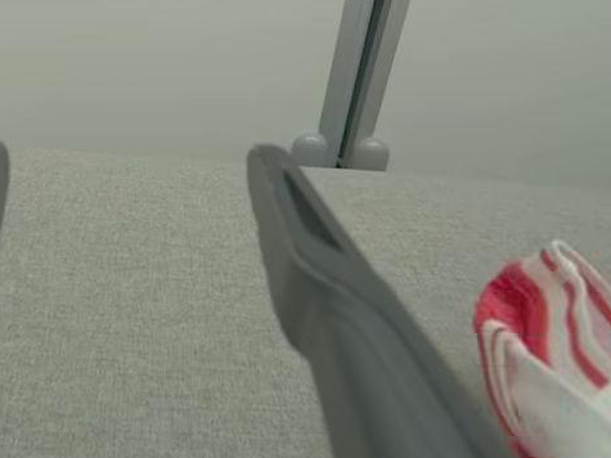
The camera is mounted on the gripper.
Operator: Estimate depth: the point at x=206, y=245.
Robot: Approximately 0.343 meters.
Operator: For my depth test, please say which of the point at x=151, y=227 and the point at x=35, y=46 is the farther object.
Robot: The point at x=35, y=46.
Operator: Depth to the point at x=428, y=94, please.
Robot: Approximately 0.752 meters.
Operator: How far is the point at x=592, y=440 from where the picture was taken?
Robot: Approximately 0.195 meters.
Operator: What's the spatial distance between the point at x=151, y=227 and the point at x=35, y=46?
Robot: Approximately 0.422 meters.
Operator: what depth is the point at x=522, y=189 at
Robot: Approximately 0.466 meters.
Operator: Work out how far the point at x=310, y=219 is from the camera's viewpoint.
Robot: Approximately 0.090 meters.
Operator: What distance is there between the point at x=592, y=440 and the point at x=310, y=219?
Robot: Approximately 0.138 meters.
